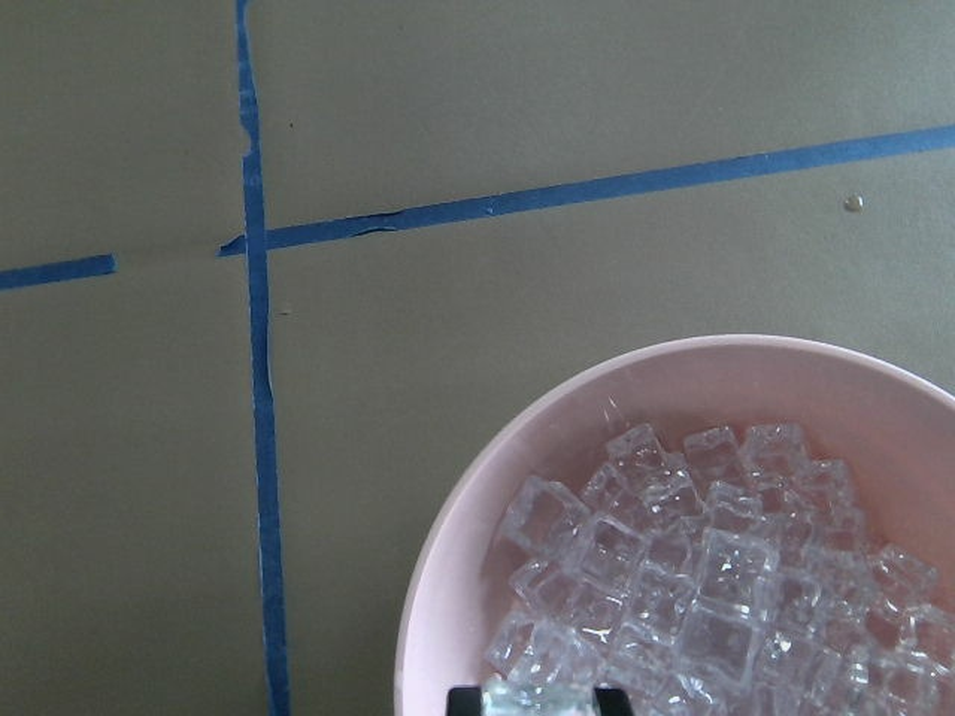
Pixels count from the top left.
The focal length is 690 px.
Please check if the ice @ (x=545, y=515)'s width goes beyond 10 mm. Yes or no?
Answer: Yes
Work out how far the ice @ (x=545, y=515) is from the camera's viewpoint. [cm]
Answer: 26
